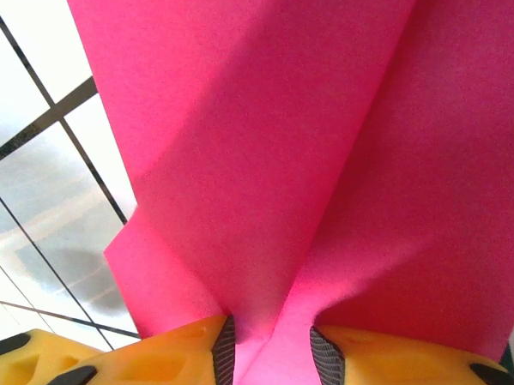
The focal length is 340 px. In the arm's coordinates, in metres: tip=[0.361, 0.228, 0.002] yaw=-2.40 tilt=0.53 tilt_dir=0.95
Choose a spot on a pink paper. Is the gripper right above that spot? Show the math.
Pink paper: at (335, 156)
Where the gripper would land: (281, 330)
Offset right in the picture ≈ 0.010 m
Offset up in the picture ≈ 0.053 m
Picture right, in the arm's axes = (cos(yaw), sin(yaw)) = (cos(-2.40), sin(-2.40)) = (-0.737, -0.675)
Picture up, in the arm's axes = (-sin(yaw), cos(yaw)) = (0.675, -0.737)
Move = offset right × picture right + offset up × picture up = 0.010 × (-0.737, -0.675) + 0.053 × (0.675, -0.737) = (0.028, -0.046) m
Target = tip + move = (0.361, 0.228) + (0.028, -0.046) = (0.389, 0.182) m
Length of the move = √(0.028² + (-0.046)²) = 0.054 m
Lined up (within 0.02 m)? 0.054 ≥ 0.02, so no
